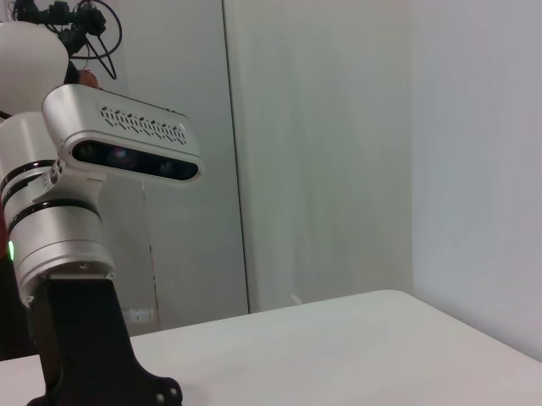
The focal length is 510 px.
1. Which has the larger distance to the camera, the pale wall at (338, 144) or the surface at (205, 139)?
surface at (205, 139)
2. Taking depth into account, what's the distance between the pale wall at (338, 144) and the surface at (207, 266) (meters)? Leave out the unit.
1.02
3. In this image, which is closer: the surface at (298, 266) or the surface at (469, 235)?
surface at (469, 235)
